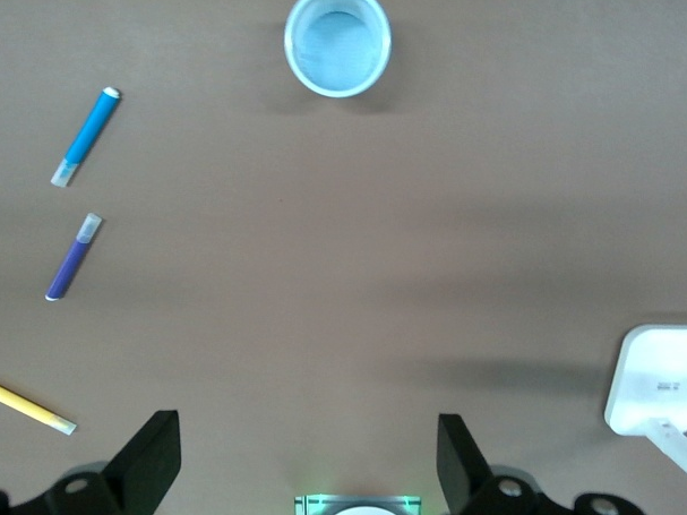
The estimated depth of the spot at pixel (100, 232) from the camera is 21.2 inches.
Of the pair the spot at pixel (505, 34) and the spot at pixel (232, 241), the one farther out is the spot at pixel (232, 241).
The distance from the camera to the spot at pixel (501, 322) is 22.6 inches.
